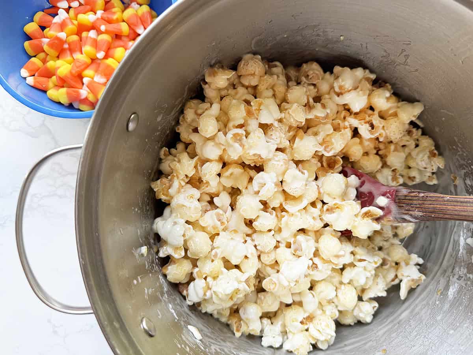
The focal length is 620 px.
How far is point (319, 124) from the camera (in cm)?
43.0
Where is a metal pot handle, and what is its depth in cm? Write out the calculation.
Pixel: (21, 241)
Endpoints: (32, 167), (49, 306)
Size in pixels = √((49 - 32)² + (306 - 167)²) = 140 px
Real size ≈ 8.9 cm
Depth = focal length × real size / size in pixels = 620 × 8.9 / 140 = 39.4 cm
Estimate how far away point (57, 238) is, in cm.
48.7
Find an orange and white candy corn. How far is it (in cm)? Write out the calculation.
Pixel: (71, 94)
Endpoints: (57, 96), (86, 93)
Size in pixels = √((86 - 57)² + (96 - 93)²) = 29 px
Real size ≈ 2.1 cm
Depth = focal length × real size / size in pixels = 620 × 2.1 / 29 = 44.9 cm
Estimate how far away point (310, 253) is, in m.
0.421
